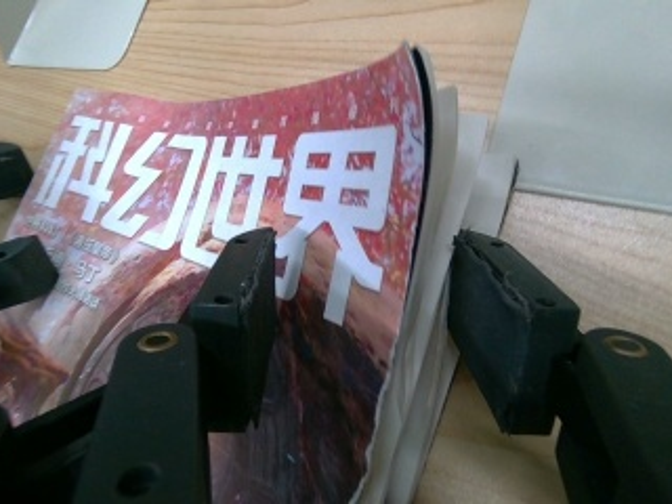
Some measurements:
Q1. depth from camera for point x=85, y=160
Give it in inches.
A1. 7.4 in.

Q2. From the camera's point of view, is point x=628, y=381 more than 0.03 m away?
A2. Yes.

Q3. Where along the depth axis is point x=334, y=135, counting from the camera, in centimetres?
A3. 13.6 cm.

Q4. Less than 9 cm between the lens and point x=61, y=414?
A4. Yes.

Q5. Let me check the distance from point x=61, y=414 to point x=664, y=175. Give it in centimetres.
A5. 13.5 cm.

